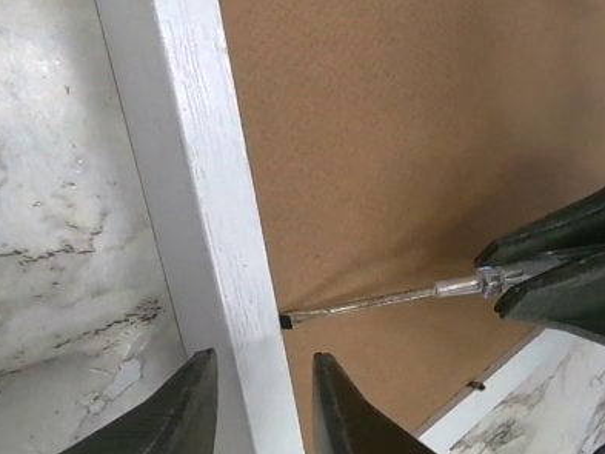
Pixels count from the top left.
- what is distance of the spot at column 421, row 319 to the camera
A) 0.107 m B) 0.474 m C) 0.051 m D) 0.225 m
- D
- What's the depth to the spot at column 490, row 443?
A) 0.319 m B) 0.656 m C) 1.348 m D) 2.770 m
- A
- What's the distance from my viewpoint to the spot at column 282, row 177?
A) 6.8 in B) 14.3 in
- A
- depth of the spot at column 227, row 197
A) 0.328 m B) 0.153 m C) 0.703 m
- B
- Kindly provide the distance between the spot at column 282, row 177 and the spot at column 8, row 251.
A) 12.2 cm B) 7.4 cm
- B
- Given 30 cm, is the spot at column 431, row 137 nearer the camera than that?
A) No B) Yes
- B
